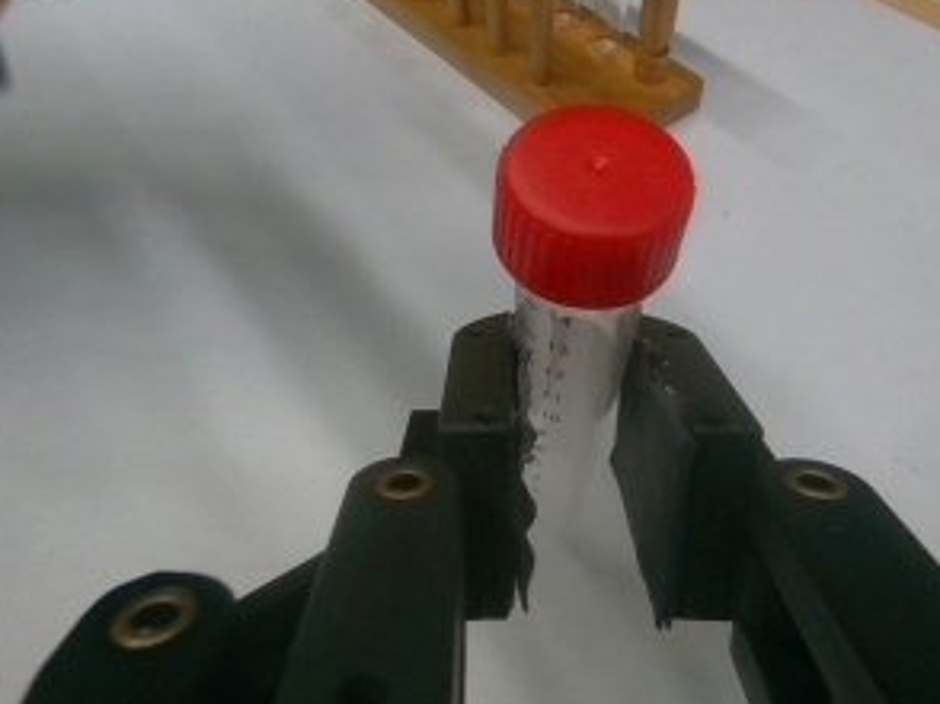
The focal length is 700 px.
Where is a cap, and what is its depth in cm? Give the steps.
Pixel: (593, 203)
Opposite edges: (593, 107), (593, 305)
Size in the image = 305 - 107 = 198 px
True size ≈ 1.7 cm
Distance = focal length · true size / size in the image = 700 · 1.7 / 198 = 6.0 cm
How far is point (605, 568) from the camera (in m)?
0.194
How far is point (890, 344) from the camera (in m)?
0.236
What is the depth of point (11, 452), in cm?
21.8
